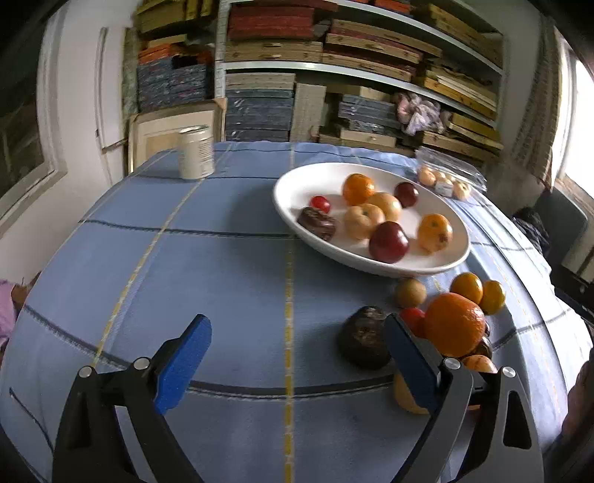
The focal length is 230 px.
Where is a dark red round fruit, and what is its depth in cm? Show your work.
Location: (388, 242)
Opposite edges: (377, 226), (397, 261)
Span in the image = sqrt((397 - 377)**2 + (261 - 226)**2) = 40 px
Actual span ~ 3.6 cm
Depth = focal length * actual span / span in the image = 230 * 3.6 / 40 = 20.7 cm
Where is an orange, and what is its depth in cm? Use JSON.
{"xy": [454, 321], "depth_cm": 10.8}
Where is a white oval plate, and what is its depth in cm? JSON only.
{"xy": [302, 183], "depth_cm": 31.0}
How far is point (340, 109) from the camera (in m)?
1.08
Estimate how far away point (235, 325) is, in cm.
16.2
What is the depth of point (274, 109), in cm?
110.1
